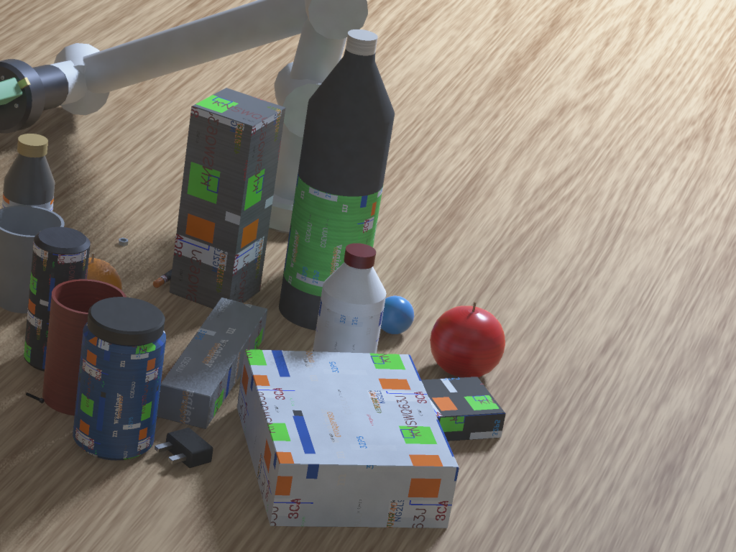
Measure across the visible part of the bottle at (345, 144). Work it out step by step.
Actual span ≈ 25.8 cm
Edge pixels: (325, 279), (363, 29)
Apparent span = √((363 - 325)² + (279 - 29)²) = 253 px
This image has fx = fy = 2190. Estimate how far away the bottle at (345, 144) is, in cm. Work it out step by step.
Depth = focal length × actual span / apparent span = 2190 × 25.8 / 253 = 223.3 cm
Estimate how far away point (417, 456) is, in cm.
193.7
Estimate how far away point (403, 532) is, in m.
1.943
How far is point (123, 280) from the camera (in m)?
2.296
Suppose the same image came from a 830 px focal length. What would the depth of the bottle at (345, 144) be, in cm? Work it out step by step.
Depth = focal length × actual span / apparent span = 830 × 25.8 / 253 = 84.6 cm
